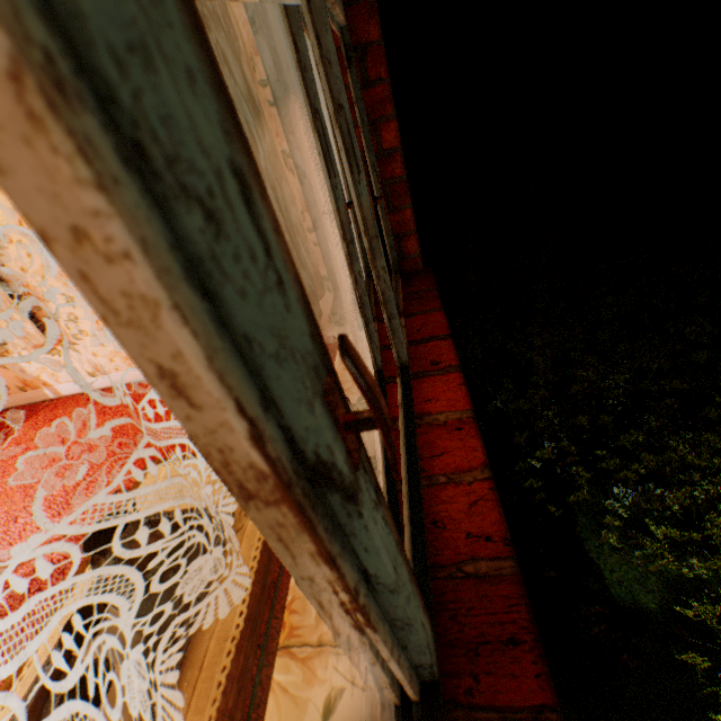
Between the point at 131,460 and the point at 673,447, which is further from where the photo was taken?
the point at 673,447

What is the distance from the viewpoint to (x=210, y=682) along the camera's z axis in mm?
763

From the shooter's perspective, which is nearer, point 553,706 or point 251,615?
point 553,706

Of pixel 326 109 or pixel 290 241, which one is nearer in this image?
pixel 326 109

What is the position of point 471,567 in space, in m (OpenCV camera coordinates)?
(0.23, 0.43, 0.75)

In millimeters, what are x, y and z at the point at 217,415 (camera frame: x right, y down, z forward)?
(-87, 33, 220)

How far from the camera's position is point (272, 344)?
22 cm

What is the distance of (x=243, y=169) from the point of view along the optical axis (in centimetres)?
22

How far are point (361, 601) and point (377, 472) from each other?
645mm

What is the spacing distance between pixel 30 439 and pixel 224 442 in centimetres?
388

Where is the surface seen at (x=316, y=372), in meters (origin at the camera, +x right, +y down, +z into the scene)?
(-0.03, 0.01, 0.28)

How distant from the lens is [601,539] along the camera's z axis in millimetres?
4902

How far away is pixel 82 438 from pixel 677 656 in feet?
20.3

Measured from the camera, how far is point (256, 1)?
180 cm

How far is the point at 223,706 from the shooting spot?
0.72 m

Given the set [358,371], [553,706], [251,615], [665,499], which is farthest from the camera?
[665,499]

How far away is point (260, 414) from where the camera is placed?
242 millimetres

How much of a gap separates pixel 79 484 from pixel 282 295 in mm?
2894

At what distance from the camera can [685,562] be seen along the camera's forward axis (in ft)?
14.8

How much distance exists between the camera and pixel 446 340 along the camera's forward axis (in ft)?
4.70

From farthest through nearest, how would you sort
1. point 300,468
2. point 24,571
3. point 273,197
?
point 24,571 > point 273,197 > point 300,468

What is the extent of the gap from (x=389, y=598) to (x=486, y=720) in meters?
0.36

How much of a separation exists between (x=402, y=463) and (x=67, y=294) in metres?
3.16
